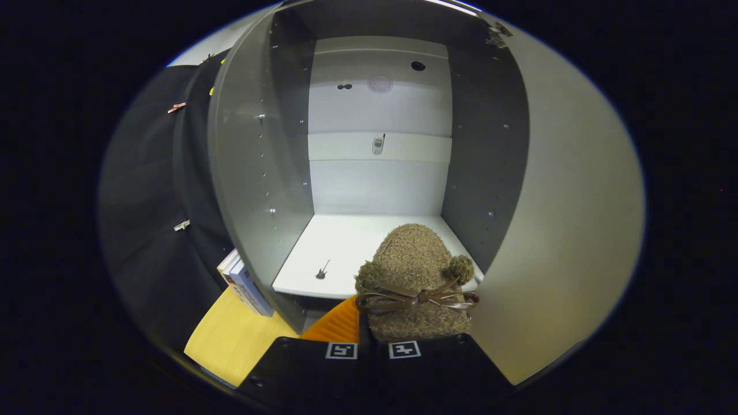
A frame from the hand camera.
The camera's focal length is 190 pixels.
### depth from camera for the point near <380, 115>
38.0 centimetres

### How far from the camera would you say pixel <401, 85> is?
34.1 centimetres

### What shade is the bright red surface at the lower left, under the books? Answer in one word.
Yellow

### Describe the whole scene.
A fisheye view looks into an open cabinet with dark grey sides, a pale back and a white shelf. A fuzzy brown item with a ribbon bow sits in front of the shelf, just above a black gripper with two square markers. To the left are dark fabric with small clips on it, and some books on a yellow surface.

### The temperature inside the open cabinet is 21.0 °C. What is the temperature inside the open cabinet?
21.0 °C

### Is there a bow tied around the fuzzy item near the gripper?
Yes, there is a bow.

